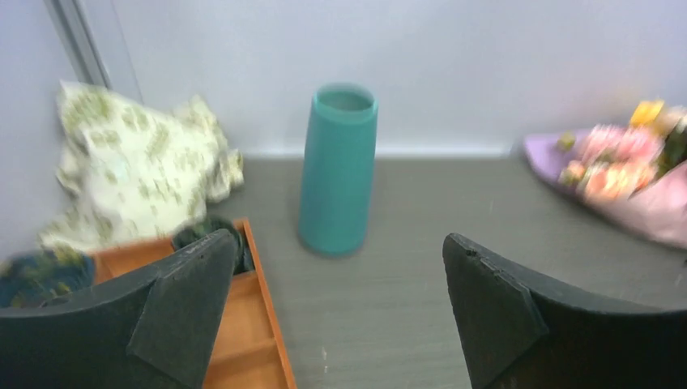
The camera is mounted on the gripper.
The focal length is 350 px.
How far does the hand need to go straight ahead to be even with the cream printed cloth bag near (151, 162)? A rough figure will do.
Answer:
Approx. 25 cm.
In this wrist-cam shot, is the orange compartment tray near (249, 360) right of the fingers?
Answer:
No.
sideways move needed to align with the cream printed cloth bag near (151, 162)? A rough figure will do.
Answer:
25 cm left.
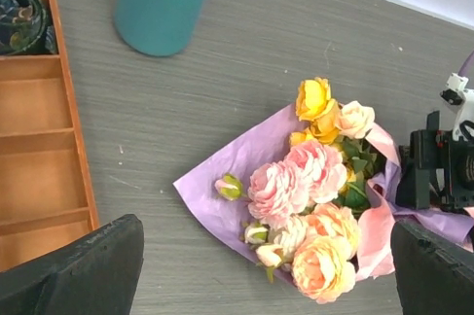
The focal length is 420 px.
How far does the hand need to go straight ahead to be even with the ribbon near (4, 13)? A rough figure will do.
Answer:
Approx. 29 cm.
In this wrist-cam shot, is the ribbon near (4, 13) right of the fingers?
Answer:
No.
